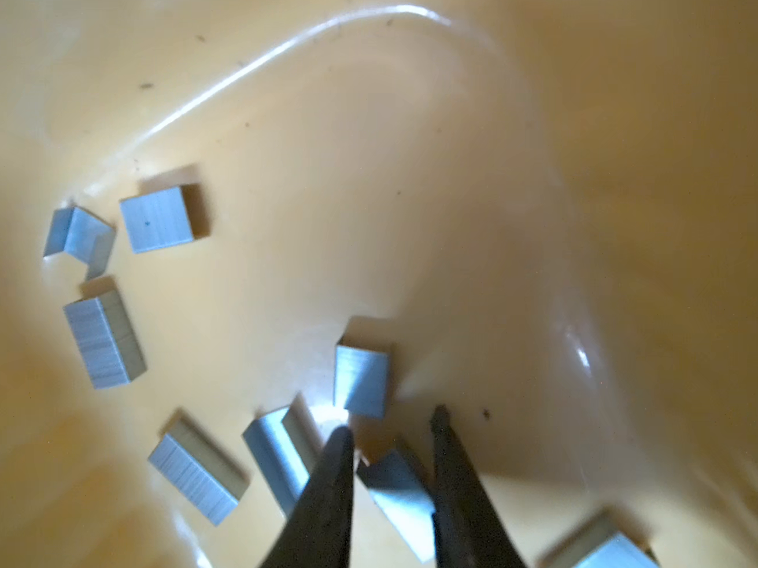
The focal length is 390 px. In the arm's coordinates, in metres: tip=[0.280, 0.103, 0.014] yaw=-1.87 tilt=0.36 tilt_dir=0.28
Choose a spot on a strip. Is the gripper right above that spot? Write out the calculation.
Strip: at (395, 489)
Going straight down, the gripper lands at: (389, 450)
Offset right in the picture ≈ 0.002 m
Offset up in the picture ≈ -0.007 m
Picture right, in the arm's axes = (cos(yaw), sin(yaw)) = (cos(-1.87), sin(-1.87)) = (-0.295, -0.956)
Picture up, in the arm's axes = (-sin(yaw), cos(yaw)) = (0.956, -0.295)
Move = offset right × picture right + offset up × picture up = 0.002 × (-0.295, -0.956) + (-0.007) × (0.956, -0.295) = (-0.007, 0.000) m
New position = tip + move = (0.280, 0.103) + (-0.007, 0.000) = (0.273, 0.103) m
Length of the move = √((-0.007)² + 0.000²) = 0.007 m
Lined up (within 0.02 m)? 0.007 < 0.02, so yes
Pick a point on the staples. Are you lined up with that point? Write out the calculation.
Staples: at (106, 338)
Going straight down, the gripper lands at: (389, 450)
Offset right in the picture ≈ -0.076 m
Offset up in the picture ≈ 0.022 m
Picture right, in the arm's axes = (cos(yaw), sin(yaw)) = (cos(-1.87), sin(-1.87)) = (-0.295, -0.956)
Picture up, in the arm's axes = (-sin(yaw), cos(yaw)) = (0.956, -0.295)
Move = offset right × picture right + offset up × picture up = -0.076 × (-0.295, -0.956) + 0.022 × (0.956, -0.295) = (0.043, 0.066) m
New position = tip + move = (0.280, 0.103) + (0.043, 0.066) = (0.323, 0.169) m
Length of the move = √(0.043² + 0.066²) = 0.079 m
Lined up (within 0.02 m)? 0.079 ≥ 0.02, so no
